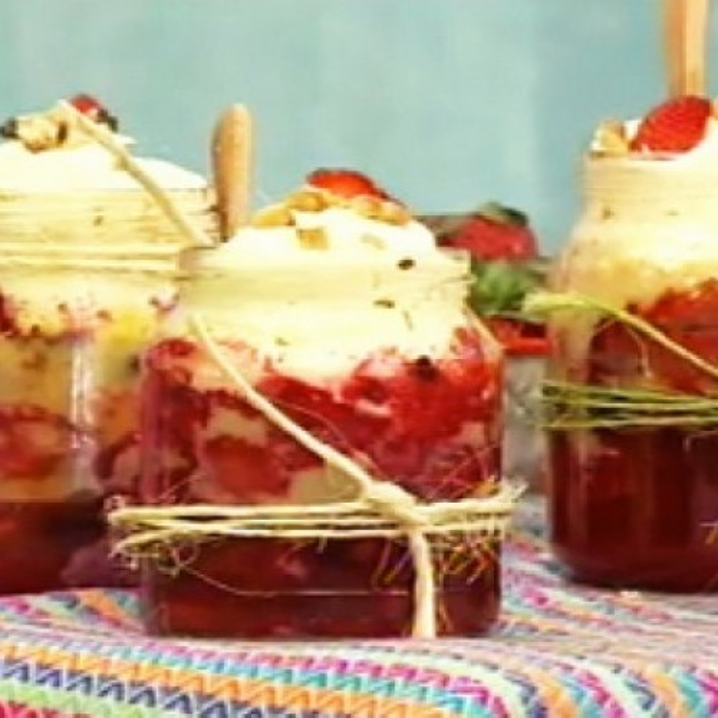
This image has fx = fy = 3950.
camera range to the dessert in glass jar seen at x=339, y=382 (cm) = 84.0
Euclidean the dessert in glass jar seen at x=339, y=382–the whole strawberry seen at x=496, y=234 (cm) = 34.1
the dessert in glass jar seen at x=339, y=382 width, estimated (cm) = 7.6
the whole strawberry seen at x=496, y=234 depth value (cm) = 117.5
